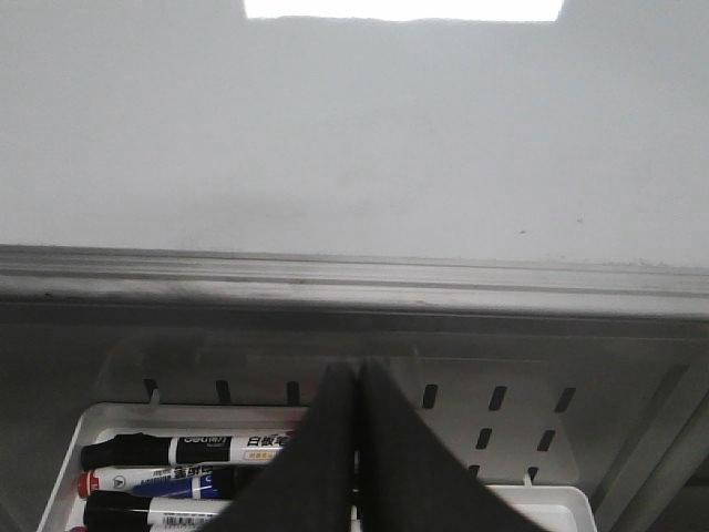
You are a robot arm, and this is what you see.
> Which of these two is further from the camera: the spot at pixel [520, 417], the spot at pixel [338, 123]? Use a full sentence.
Of the spot at pixel [520, 417] and the spot at pixel [338, 123], the one farther from the camera is the spot at pixel [520, 417].
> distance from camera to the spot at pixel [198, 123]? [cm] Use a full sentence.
The camera is separated from the spot at pixel [198, 123] by 20.4 centimeters.
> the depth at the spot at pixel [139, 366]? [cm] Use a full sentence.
The spot at pixel [139, 366] lies at roughly 29.9 centimeters from the camera.
